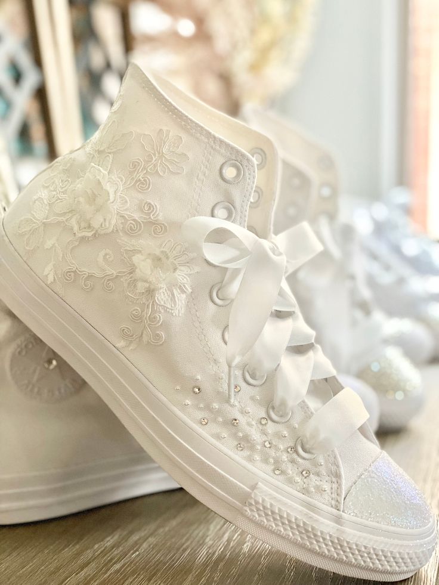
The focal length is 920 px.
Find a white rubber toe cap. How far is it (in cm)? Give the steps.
Position in the image: (388, 498)
Edge pixels: (356, 482), (431, 519)
Apparent size = √((431 - 356)² + (519 - 482)²) = 84 px
Physical size ≈ 4.1 cm
Distance from the camera = focal length · physical size / apparent size = 920 · 4.1 / 84 = 44.9 cm
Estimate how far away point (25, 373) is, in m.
0.503
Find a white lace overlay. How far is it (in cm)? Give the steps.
Position in the image: (120, 217)
Edge pixels: (89, 141), (150, 343)
Apparent size = √((150 - 89)² + (343 - 141)²) = 211 px
Physical size ≈ 11.1 cm
Distance from the camera = focal length · physical size / apparent size = 920 · 11.1 / 211 = 48.4 cm
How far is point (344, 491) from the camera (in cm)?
44.7
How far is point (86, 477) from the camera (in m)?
0.517
